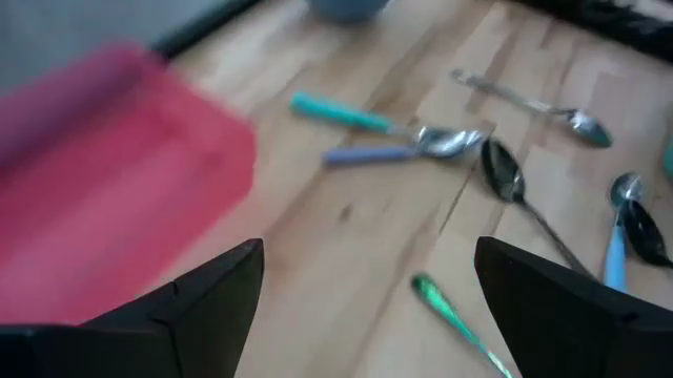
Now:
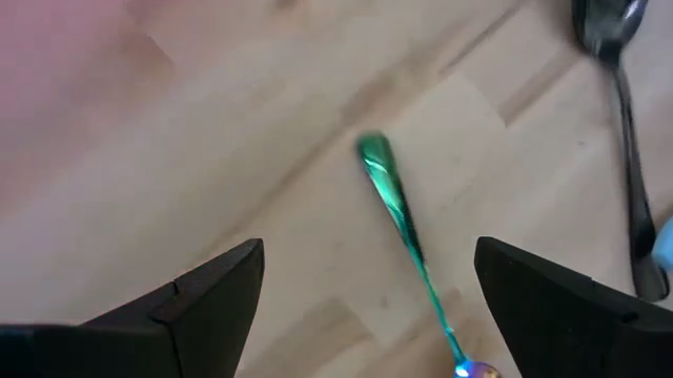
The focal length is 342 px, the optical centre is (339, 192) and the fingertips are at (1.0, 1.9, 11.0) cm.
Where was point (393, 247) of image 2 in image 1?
[452, 339]
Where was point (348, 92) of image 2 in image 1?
[396, 254]
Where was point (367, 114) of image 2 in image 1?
[409, 264]
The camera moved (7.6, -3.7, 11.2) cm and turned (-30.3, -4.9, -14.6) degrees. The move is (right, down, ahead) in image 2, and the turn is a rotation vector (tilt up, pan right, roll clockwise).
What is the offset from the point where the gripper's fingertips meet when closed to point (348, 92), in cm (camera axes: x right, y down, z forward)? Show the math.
Same point in image 1: (396, 254)
Lens distortion: small
Without the rotation = (396, 254) rotated by (30.3, 4.9, 14.6) degrees = (435, 87)
Shift in x = 435 − 348 = 87 px
Pixels from centre = 435 − 339 = 96 px
Depth = (focal length × move right − pixels from centre × move ahead) ÷ shift = (342 × 7.6 − 96 × 11.2) ÷ 87 = (2599.2 − 1075.2) ÷ 87 = 1524 ÷ 87 = 17.5 cm
Right of the camera = (x − centre x) × depth ÷ focal length = (348 − 339) × 17.5 ÷ 342 = 0.5 cm
Down from the camera = (y − centre y) × depth ÷ focal length = (92 − 192) × 17.5 ÷ 342 = -5.1 cm
From the fingertips = (right, down, depth) − fingertips = (0.5, -5.1, 17.5) − (1.0, 1.9, 11.0) = (-0.5, -7.0, 6.5) cm
Would closing now pinch that exact spot? no
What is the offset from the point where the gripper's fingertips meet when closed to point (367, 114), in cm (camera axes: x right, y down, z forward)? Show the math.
Same point in image 1: (409, 264)
Lens distortion: small
Without the rotation = (409, 264) rotated by (30.3, 4.9, 14.6) degrees = (444, 100)
Shift in x = 444 − 367 = 77 px
Pixels from centre = 444 − 339 = 105 px
Depth = (focal length × move right − pixels from centre × move ahead) ÷ shift = (342 × 7.6 − 105 × 11.2) ÷ 77 = (2599.2 − 1176) ÷ 77 = 1423.2 ÷ 77 = 18.5 cm
Right of the camera = (x − centre x) × depth ÷ focal length = (367 − 339) × 18.5 ÷ 342 = 1.5 cm
Down from the camera = (y − centre y) × depth ÷ focal length = (114 − 192) × 18.5 ÷ 342 = -4.2 cm
From the fingertips = (right, down, depth) − fingertips = (1.5, -4.2, 18.5) − (1.0, 1.9, 11.0) = (0.5, -6.1, 7.5) cm
Would closing now pinch that exact spot? no
